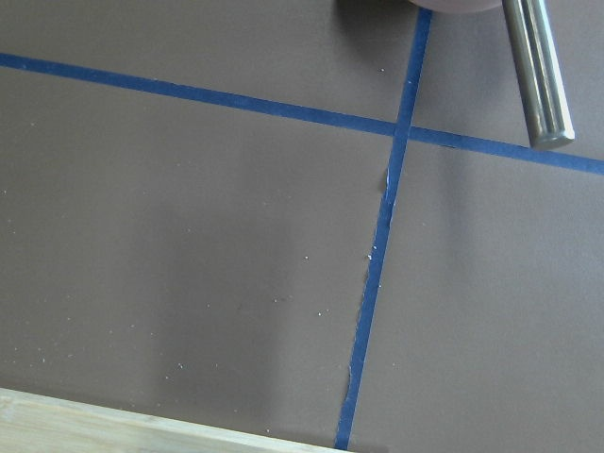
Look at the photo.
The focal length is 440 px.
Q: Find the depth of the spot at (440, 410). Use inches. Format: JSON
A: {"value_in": 13}
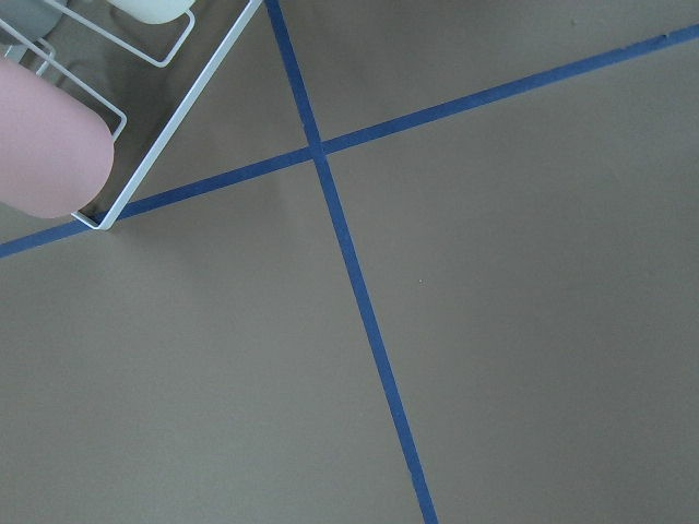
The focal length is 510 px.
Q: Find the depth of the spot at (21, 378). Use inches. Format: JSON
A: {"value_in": 16}
